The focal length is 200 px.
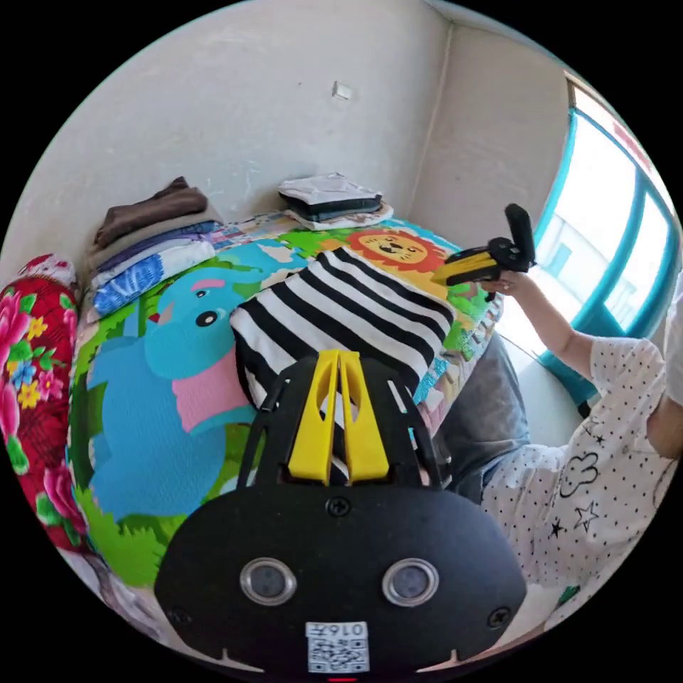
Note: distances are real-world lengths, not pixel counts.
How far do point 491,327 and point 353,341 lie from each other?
0.450 m

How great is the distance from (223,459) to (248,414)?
0.236 ft

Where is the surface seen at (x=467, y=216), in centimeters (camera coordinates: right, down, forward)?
(108.1, -116.1, 134.1)

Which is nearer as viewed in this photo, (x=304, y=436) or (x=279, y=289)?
(x=304, y=436)

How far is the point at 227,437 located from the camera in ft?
0.746

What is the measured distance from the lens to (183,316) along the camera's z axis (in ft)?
1.158

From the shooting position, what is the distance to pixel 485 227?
1.278 m

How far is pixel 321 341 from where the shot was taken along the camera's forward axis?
1.030ft

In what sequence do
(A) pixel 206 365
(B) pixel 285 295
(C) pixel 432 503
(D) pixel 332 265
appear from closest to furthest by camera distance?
(C) pixel 432 503, (A) pixel 206 365, (B) pixel 285 295, (D) pixel 332 265

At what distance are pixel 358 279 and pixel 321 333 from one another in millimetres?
187

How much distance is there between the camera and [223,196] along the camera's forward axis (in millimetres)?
646

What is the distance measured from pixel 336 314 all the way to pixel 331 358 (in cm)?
25.1

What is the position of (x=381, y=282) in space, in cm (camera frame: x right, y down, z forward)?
(8.5, -15.0, 44.0)

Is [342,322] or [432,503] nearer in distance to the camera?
[432,503]

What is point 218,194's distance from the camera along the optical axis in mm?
618

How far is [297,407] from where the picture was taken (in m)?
0.083

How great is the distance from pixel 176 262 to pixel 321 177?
793 mm

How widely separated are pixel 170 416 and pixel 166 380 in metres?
0.072

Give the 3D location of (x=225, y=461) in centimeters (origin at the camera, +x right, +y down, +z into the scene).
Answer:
(-15.5, 14.6, 20.7)

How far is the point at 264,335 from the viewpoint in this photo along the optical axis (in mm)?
306

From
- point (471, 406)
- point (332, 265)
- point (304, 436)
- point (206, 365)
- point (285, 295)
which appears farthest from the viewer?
point (471, 406)

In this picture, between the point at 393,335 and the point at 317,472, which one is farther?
the point at 393,335

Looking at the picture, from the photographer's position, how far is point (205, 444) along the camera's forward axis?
0.214 m
